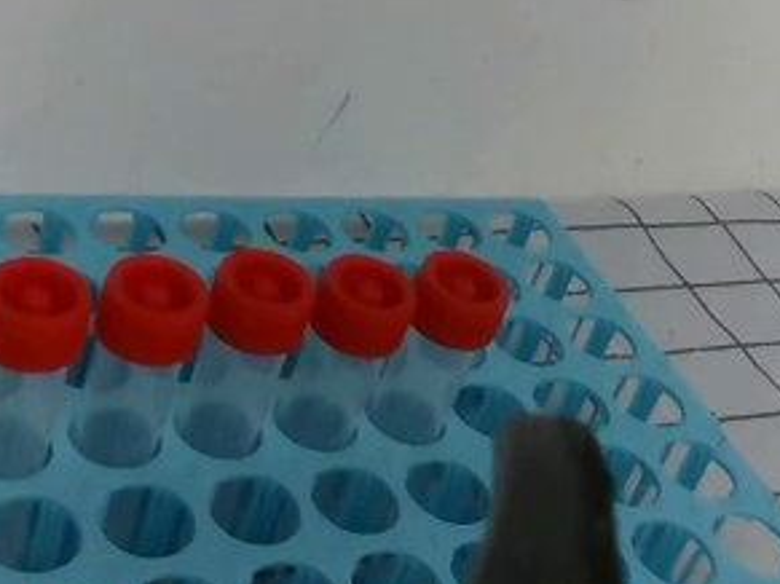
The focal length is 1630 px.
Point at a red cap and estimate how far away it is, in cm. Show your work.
Location: (33, 301)
Edges: (21, 369), (44, 259)
Size in the image = √((44 − 21)² + (369 − 259)²) = 112 px
True size ≈ 3.2 cm
Depth = focal length × true size / size in the image = 1630 × 3.2 / 112 = 46.6 cm
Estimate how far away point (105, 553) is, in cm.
44.4
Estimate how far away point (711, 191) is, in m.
0.807
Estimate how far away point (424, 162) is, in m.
0.707
